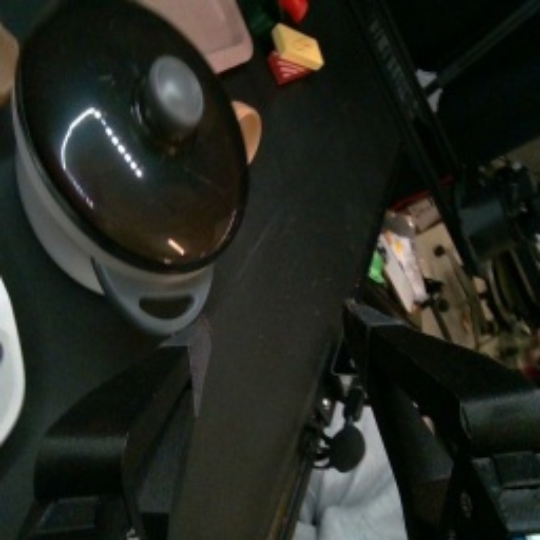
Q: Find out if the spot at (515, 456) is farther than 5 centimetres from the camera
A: yes
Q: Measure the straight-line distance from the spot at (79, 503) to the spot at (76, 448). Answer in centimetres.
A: about 0.8 centimetres
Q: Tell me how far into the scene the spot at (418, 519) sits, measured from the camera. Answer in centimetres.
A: about 9.8 centimetres
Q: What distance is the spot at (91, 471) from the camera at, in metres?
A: about 0.069 metres
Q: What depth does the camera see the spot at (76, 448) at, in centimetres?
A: about 7.0 centimetres
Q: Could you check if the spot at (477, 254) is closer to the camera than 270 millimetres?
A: no
